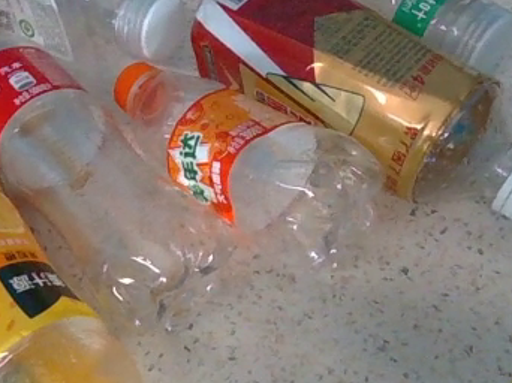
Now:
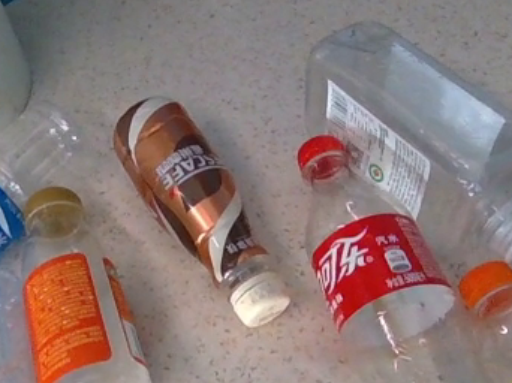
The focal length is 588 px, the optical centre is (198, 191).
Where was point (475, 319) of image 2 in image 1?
[136, 117]
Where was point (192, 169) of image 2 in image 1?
out of view
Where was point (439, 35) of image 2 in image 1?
out of view
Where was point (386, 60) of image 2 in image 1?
out of view
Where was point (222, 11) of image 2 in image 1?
out of view
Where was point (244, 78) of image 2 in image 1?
out of view
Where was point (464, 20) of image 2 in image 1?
out of view
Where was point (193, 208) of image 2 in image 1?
out of view
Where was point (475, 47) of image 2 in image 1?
out of view
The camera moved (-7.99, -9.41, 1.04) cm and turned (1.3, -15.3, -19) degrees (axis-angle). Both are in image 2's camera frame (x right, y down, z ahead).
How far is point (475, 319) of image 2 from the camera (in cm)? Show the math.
In image 1: (136, 117)
Lens distortion: small
With the camera's turn undone = (136, 117) rotated by (-1.3, 15.3, 19) degrees = (317, 139)
Parallax in y = 139 - 319 = -180 px
Pixels from centre = 139 - 191 = -52 px
Depth = (focal length * move down - pixels from centre * move ahead) / parallax = (588 * (-9.41) - (-52) * 1.04) / (-180) = (-5533.08 - (-54.08)) / (-180) = -5479 / (-180) = 30.4 cm
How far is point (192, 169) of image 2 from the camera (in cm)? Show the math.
In image 1: out of view, so can't triangulate
Depth by eye ≈ 35.9 cm
